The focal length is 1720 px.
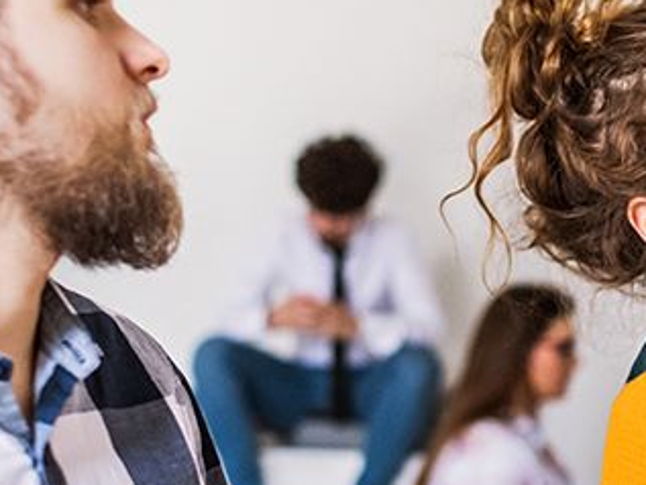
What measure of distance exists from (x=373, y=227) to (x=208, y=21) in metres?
0.98

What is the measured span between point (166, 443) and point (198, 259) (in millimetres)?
4595

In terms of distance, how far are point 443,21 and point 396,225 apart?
0.74 meters

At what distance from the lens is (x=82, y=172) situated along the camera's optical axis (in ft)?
3.83

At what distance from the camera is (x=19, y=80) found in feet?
3.80

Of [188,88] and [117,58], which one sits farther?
[188,88]

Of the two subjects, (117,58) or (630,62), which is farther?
(630,62)

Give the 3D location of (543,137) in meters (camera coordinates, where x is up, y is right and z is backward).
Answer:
(0.10, 0.20, -1.57)

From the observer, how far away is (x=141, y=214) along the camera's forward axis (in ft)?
3.97

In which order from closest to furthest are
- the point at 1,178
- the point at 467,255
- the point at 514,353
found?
the point at 1,178 < the point at 514,353 < the point at 467,255

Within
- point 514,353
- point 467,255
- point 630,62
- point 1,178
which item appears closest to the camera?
point 1,178

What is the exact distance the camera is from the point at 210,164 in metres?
5.85

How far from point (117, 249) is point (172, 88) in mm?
4662

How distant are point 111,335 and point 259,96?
4.50 meters

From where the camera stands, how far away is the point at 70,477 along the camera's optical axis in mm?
1189

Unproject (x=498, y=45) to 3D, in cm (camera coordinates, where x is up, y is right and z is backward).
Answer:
(18, 16, -157)

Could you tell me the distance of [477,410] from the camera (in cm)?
359

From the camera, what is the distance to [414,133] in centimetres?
569

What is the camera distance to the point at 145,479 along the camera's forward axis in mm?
1265

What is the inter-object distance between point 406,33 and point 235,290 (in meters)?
1.03

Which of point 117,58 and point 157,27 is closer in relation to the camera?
point 117,58

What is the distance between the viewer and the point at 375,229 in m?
5.40

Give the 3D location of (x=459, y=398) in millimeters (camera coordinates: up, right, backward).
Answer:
(-331, 290, -3635)
